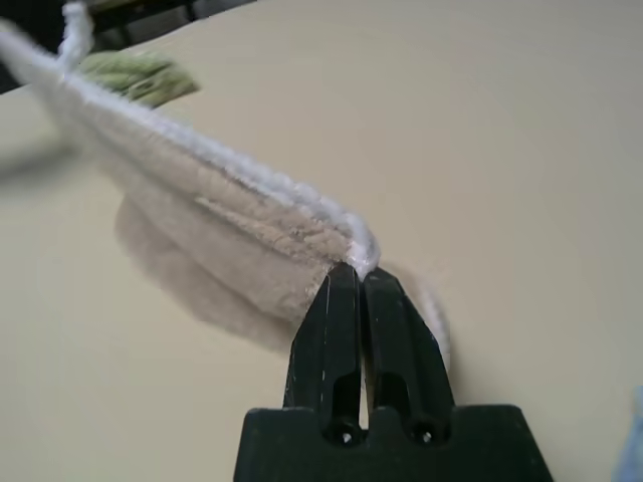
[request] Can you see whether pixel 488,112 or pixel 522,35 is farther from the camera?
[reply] The more distant is pixel 522,35.
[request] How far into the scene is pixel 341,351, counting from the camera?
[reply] Depth: 8.7 cm.
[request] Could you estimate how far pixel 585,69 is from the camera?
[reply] Roughly 45.9 cm.
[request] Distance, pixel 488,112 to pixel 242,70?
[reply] That's roughly 34.1 cm.
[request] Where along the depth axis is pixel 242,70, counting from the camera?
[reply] Depth: 56.6 cm.
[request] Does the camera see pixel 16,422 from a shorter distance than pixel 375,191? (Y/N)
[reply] Y.
